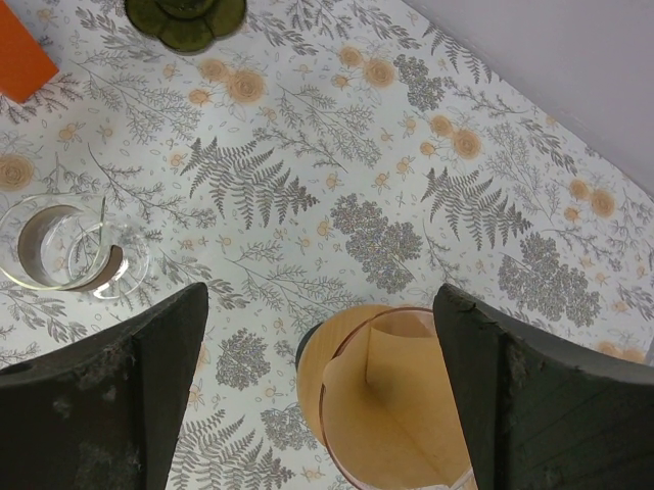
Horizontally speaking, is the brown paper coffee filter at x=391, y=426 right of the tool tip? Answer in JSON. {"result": true}
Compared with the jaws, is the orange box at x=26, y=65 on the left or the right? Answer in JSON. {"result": "left"}
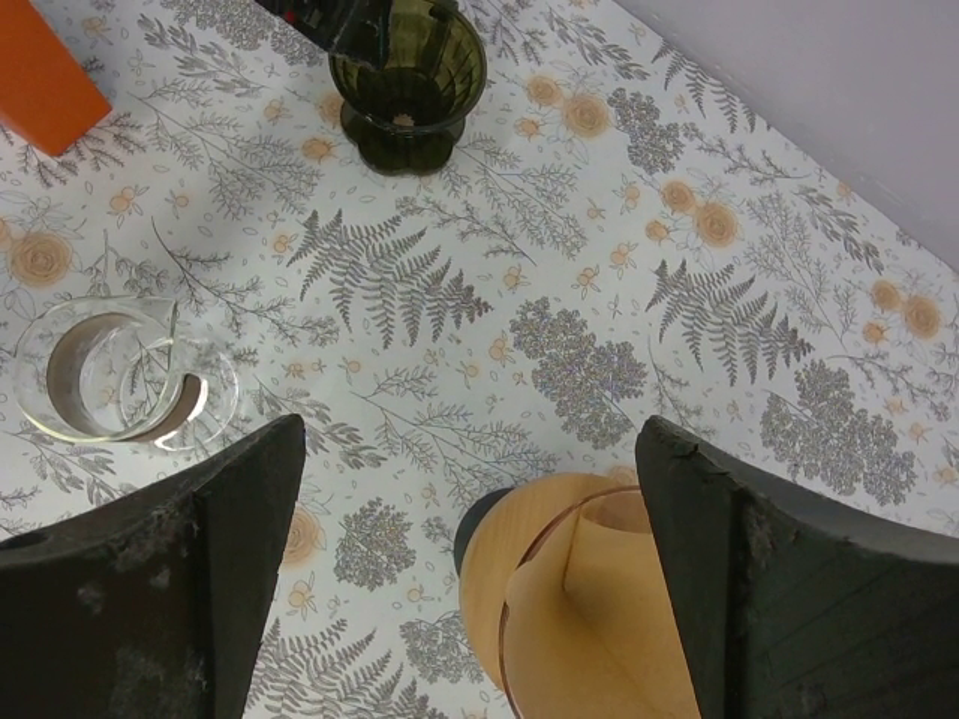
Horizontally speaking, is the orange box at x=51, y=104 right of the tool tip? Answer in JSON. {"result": false}
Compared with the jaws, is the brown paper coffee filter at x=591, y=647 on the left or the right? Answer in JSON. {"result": "right"}
